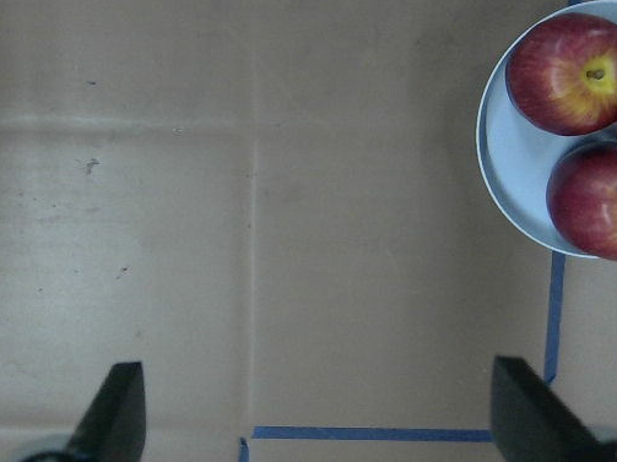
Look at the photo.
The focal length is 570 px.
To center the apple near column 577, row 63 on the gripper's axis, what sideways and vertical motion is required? 172mm to the right, then 105mm up.
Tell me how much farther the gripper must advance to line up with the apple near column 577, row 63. Around 192mm.
